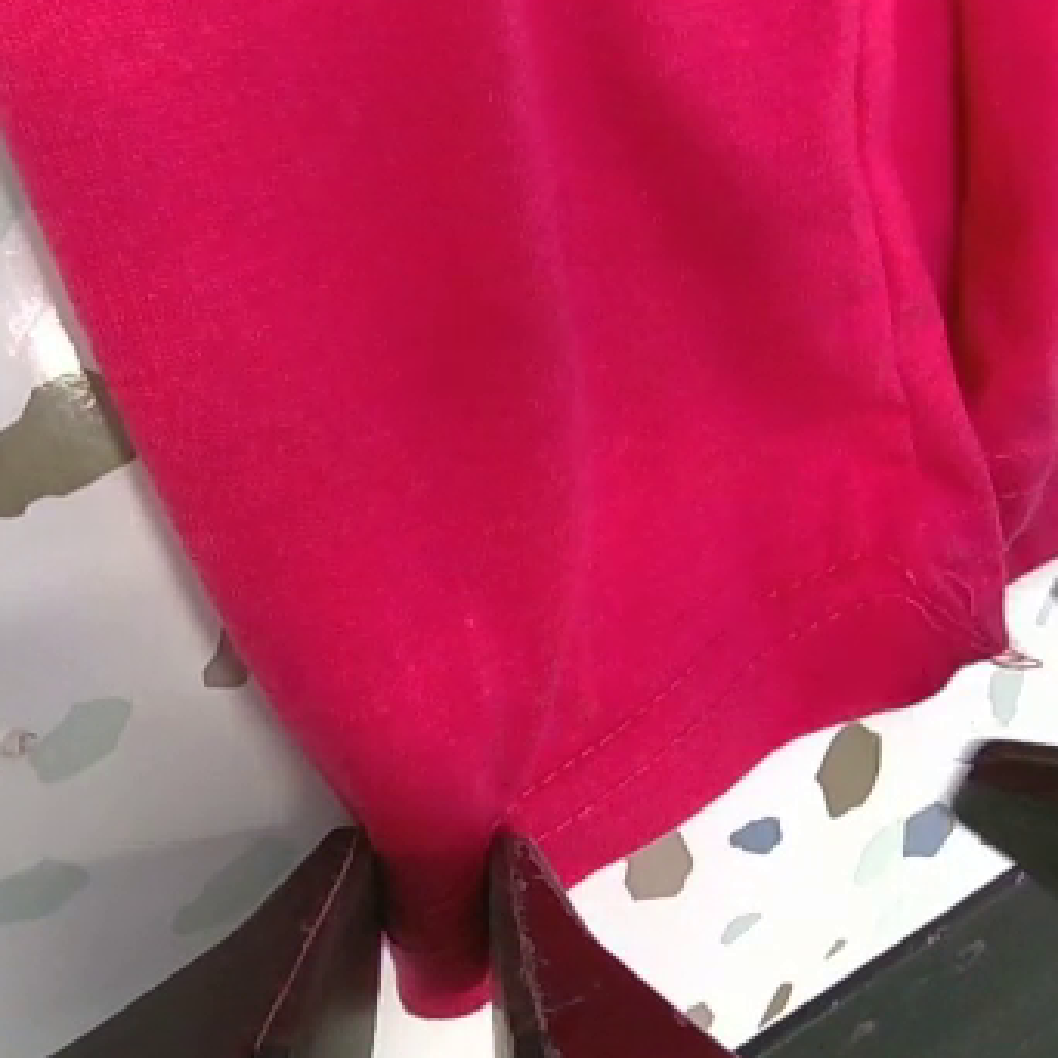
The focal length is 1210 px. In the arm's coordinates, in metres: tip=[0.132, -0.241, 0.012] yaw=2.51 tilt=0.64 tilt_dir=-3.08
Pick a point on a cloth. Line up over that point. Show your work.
Cloth: at (617, 307)
Going straight down, the gripper lands at: (429, 855)
Offset right in the image ≈ 0.026 m
Offset up in the image ≈ 0.062 m
Image right, in the arm's axes = (cos(yaw), sin(yaw)) = (cos(2.51), sin(2.51)) = (-0.807, 0.590)
Image up, in the arm's axes = (-sin(yaw), cos(yaw)) = (-0.590, -0.807)
Move = offset right × image right + offset up × image up = 0.026 × (-0.807, 0.590) + 0.062 × (-0.590, -0.807) = (-0.058, -0.035) m
Goal = tip + move = (0.132, -0.241) + (-0.058, -0.035) = (0.074, -0.276) m
Distance to move = √((-0.058)² + (-0.035)²) = 0.068 m
Lined up to begin with (within 0.02 m)? 0.068 ≥ 0.02, so no
